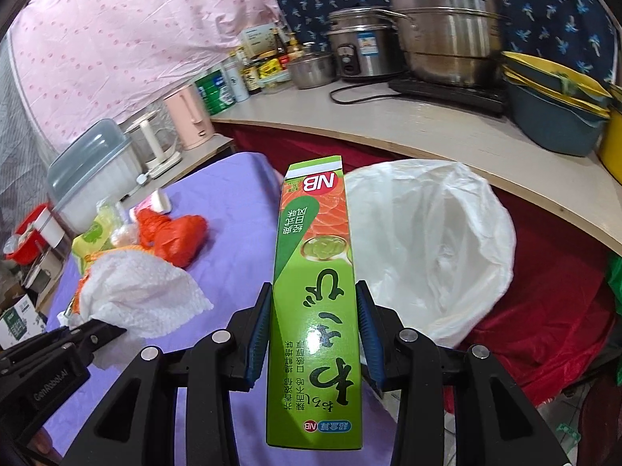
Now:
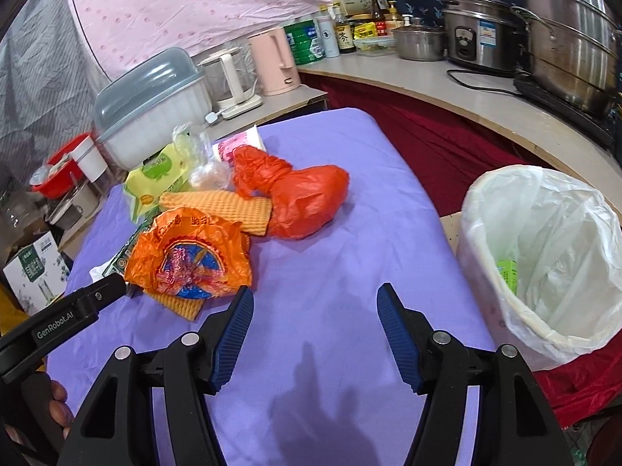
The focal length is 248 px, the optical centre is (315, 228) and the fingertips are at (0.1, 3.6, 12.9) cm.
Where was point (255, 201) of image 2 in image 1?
[151, 249]
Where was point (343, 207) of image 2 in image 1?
[207, 243]
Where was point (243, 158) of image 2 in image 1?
[141, 219]
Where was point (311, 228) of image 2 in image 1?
[178, 263]
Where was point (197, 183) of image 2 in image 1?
[115, 242]
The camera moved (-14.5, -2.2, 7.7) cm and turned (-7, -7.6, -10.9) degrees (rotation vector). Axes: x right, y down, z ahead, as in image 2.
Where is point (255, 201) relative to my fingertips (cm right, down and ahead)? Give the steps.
Match in image 1: (151, 249)
Lens distortion: too large to triangulate
Depth by eye: about 29.5 cm
Right of the camera: about -7.4 cm
Down from the camera: about -3.4 cm
From the fingertips = (right, down, depth) - fingertips = (-7.4, -3.4, 29.5) - (0.1, 3.6, 12.9) = (-7.5, -7.0, 16.6) cm
Between the fingers? no
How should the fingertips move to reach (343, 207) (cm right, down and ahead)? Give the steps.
Match in image 1: (207, 243)
Lens distortion: too large to triangulate
Depth by eye: about 29.2 cm
Right of the camera = (x - centre x) * depth / focal length = (343 - 315) * 29.2 / 248 = 3.3 cm
Down from the camera = (y - centre y) * depth / focal length = (207 - 228) * 29.2 / 248 = -2.5 cm
From the fingertips = (right, down, depth) - fingertips = (3.3, -2.5, 29.2) - (0.1, 3.6, 12.9) = (3.2, -6.1, 16.3) cm
Between the fingers? no
